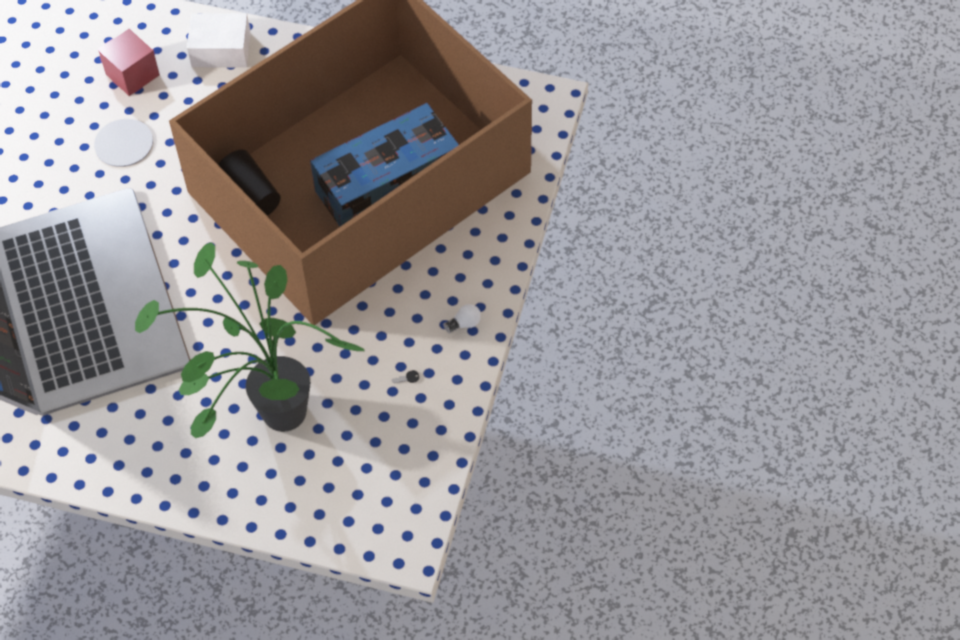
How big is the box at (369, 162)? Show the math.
True span ≈ 20.3 cm
Endpoints: (319, 197), (436, 117)
Apparent span = √((436 − 319)² + (197 − 117)²) = 142 px
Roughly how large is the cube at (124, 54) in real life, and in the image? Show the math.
True span ≈ 8.2 cm
Endpoints: (113, 38), (144, 84)
Apparent span = √((144 − 113)² + (84 − 38)²) = 55 px
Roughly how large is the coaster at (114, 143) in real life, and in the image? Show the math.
True span ≈ 8.6 cm
Endpoints: (94, 143), (152, 143)
Apparent span = 152 − 94 = 58 px
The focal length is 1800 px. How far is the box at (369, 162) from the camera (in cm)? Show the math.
Depth = focal length × true span ÷ apparent span = 1800 × 20.3 ÷ 142 = 257.3 cm
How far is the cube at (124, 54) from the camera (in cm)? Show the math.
Depth = focal length × true span ÷ apparent span = 1800 × 8.2 ÷ 55 = 268.4 cm
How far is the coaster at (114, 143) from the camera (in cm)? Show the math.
Depth = focal length × true span ÷ apparent span = 1800 × 8.6 ÷ 58 = 266.9 cm
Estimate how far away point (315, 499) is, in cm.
236.0
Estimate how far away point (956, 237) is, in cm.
332.8
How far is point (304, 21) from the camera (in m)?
3.62
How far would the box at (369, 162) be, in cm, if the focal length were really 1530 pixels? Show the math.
Depth = focal length × true span ÷ apparent span = 1530 × 20.3 ÷ 142 = 218.7 cm
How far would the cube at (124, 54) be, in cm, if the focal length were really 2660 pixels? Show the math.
Depth = focal length × true span ÷ apparent span = 2660 × 8.2 ÷ 55 = 396.6 cm
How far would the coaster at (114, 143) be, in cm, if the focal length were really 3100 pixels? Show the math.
Depth = focal length × true span ÷ apparent span = 3100 × 8.6 ÷ 58 = 459.7 cm
